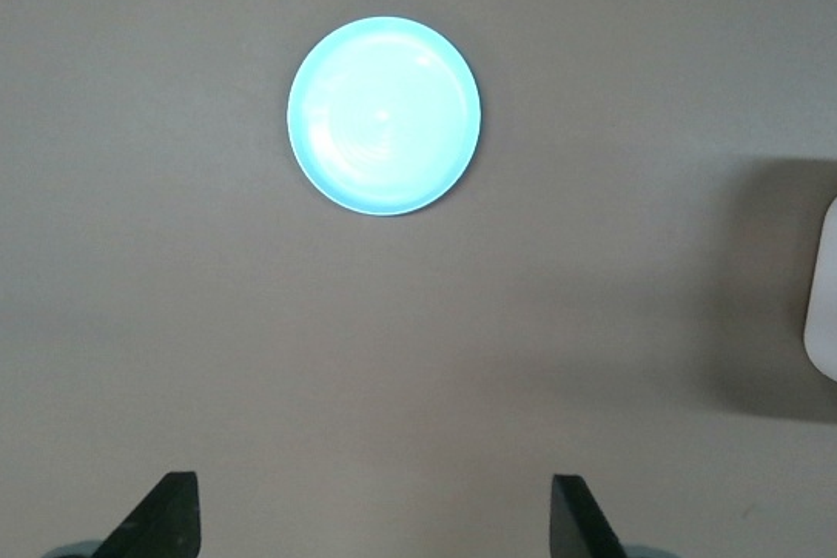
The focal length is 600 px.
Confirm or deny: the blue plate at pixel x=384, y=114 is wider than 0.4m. No
